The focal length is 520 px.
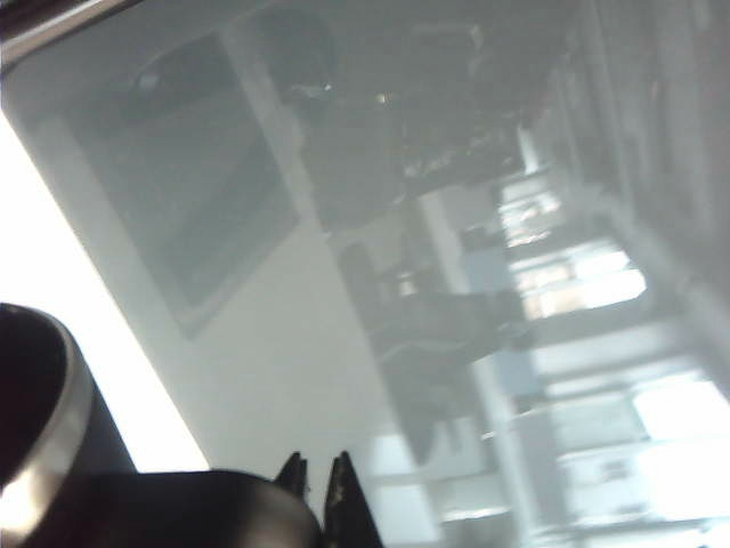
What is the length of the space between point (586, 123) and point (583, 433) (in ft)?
0.729

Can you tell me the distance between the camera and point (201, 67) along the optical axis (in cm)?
30.3

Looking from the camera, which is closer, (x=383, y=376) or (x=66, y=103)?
(x=66, y=103)

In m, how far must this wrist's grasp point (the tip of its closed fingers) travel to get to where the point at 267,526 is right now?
0.023

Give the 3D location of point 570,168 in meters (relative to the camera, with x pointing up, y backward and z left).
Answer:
(0.060, -0.302, -0.116)

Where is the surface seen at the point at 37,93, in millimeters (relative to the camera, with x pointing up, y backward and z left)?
(111, -321, 206)

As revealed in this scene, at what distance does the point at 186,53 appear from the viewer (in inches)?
11.84

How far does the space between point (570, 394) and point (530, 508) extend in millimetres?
115

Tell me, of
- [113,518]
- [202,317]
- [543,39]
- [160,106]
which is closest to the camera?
[113,518]

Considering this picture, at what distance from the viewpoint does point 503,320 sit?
35.1 cm

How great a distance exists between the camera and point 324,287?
1.175ft

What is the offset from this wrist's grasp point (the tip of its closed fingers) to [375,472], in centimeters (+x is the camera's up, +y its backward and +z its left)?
(-12.4, -32.5, -1.2)

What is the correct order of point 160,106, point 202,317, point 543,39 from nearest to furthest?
point 543,39 → point 160,106 → point 202,317

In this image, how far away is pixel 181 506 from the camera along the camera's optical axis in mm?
74

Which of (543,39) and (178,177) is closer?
(543,39)

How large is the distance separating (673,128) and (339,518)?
11.53 inches

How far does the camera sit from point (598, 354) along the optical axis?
35.2cm

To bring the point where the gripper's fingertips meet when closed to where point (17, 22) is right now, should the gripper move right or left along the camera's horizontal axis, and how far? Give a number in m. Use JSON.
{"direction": "left", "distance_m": 0.145}

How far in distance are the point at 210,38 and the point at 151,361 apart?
0.788 feet

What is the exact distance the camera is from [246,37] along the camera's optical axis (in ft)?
0.959

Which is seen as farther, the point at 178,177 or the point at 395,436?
the point at 395,436

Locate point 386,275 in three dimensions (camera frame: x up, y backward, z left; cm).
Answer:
(-0.2, -34.8, -1.0)

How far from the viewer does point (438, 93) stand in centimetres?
29.4

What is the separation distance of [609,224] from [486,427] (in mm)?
175

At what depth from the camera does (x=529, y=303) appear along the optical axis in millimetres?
343

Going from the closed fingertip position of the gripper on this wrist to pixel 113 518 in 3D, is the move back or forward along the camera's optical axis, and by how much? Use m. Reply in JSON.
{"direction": "back", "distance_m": 0.021}

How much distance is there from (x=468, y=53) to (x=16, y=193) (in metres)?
0.290
